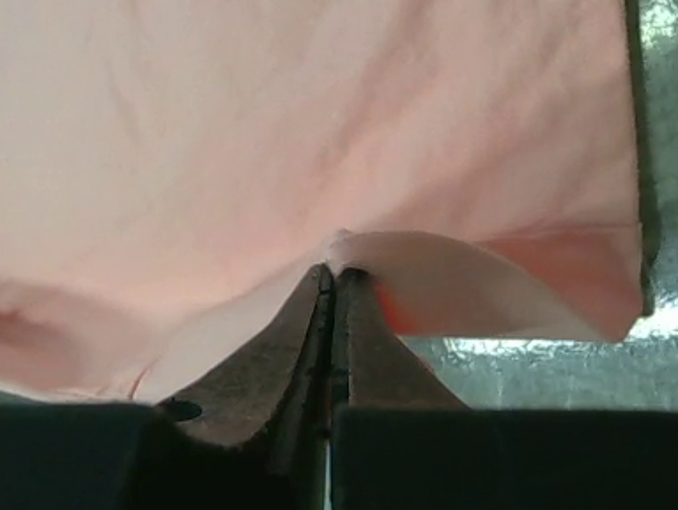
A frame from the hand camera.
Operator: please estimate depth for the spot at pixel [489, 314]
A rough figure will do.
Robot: Somewhere near 18 centimetres.
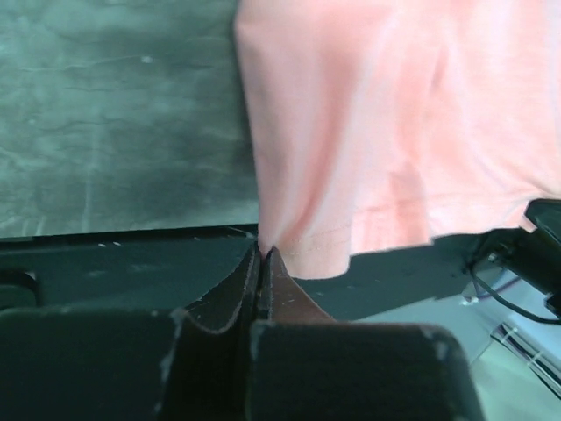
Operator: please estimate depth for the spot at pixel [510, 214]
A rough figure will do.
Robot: Somewhere near 23 centimetres.
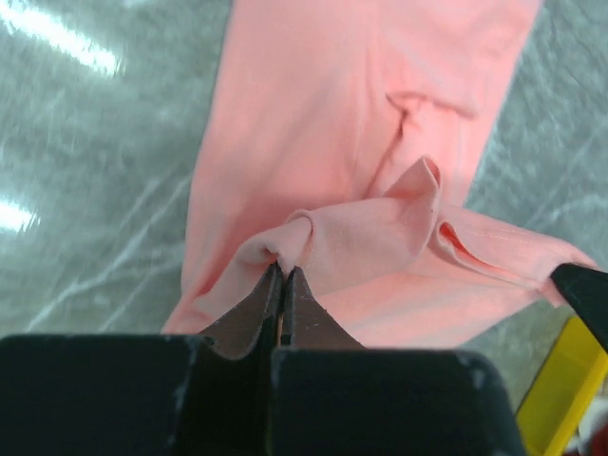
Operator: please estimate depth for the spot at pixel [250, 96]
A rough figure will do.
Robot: Somewhere near 21 centimetres.
